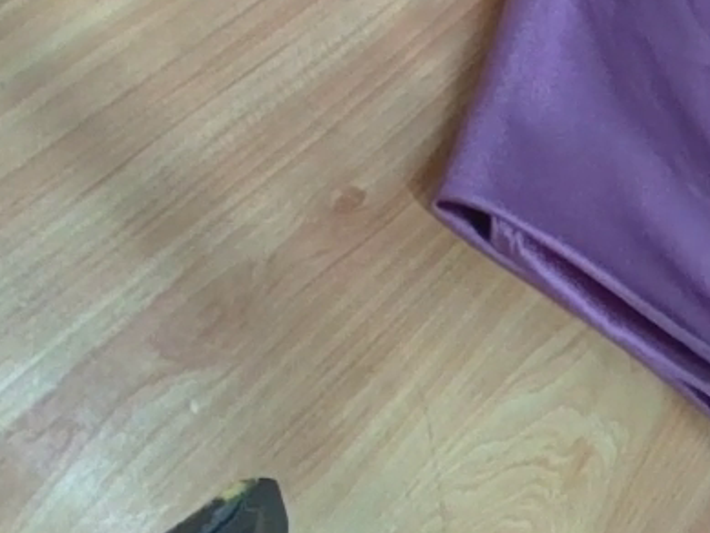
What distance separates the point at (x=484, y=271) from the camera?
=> approx. 297 mm
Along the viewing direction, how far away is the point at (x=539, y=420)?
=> approx. 299 mm
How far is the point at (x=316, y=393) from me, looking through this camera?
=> approx. 269 mm
